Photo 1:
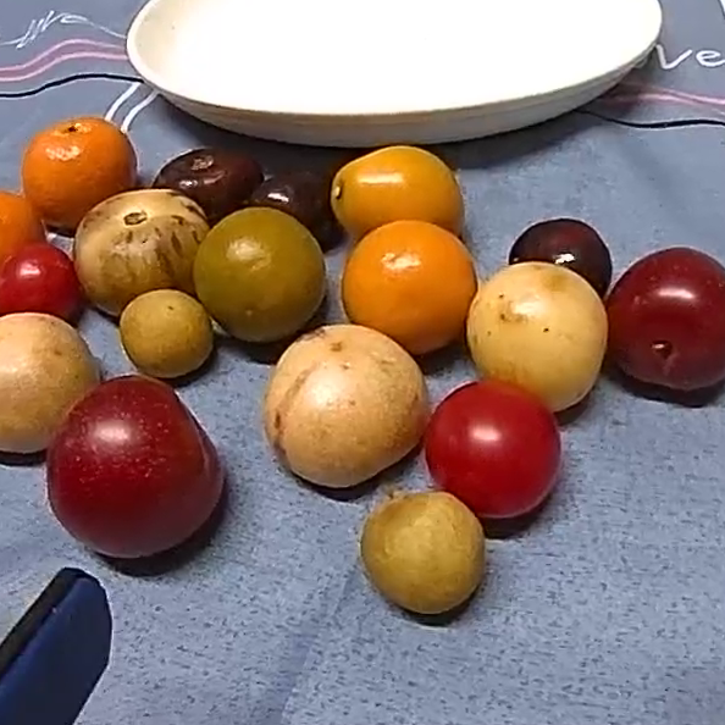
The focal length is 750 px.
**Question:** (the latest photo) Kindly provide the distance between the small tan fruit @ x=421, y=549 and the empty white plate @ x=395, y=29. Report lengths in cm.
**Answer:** 29.9 cm

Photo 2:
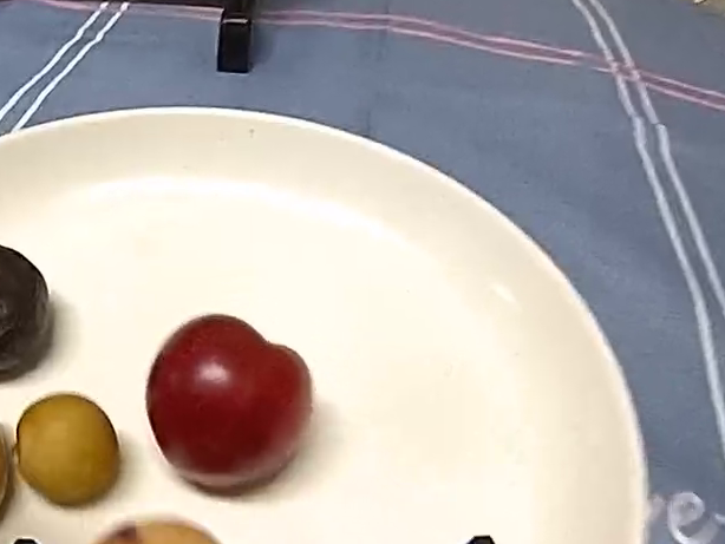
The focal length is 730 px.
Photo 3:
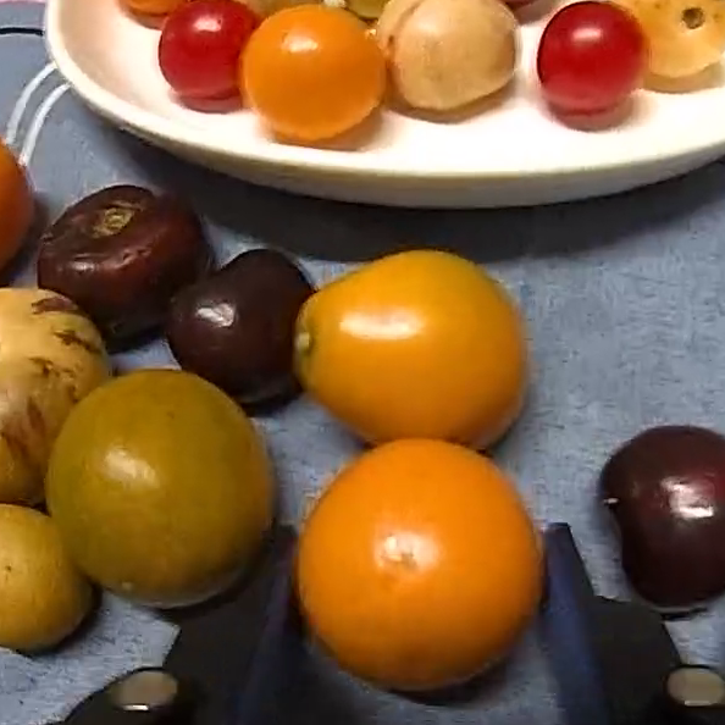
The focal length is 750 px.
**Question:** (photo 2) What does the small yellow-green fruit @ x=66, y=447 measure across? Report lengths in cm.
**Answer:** 2.7 cm

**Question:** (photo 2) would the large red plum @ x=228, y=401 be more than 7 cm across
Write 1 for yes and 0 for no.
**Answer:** 0

